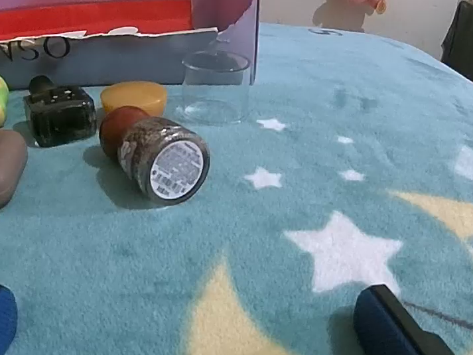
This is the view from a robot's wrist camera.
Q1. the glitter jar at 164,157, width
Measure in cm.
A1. Probably around 3.6cm.

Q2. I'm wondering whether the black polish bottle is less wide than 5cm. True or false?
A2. true

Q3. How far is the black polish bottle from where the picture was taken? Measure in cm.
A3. Maybe 19.5cm.

